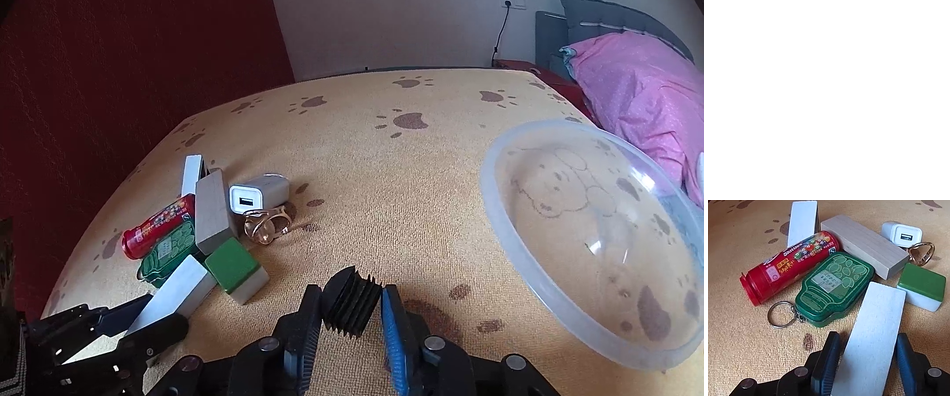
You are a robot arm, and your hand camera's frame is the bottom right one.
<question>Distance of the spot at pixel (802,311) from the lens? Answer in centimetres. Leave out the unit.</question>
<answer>12.8</answer>
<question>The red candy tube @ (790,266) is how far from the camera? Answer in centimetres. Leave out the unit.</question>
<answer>14.3</answer>
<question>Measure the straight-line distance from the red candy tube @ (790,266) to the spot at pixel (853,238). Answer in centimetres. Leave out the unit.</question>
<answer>6.0</answer>
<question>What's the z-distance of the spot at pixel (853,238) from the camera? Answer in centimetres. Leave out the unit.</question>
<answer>15.6</answer>
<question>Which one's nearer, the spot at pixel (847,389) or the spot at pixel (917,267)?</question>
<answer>spot at pixel (847,389)</answer>
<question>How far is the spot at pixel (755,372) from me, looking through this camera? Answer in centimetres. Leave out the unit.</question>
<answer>11.8</answer>
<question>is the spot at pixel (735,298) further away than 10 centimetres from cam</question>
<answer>Yes.</answer>
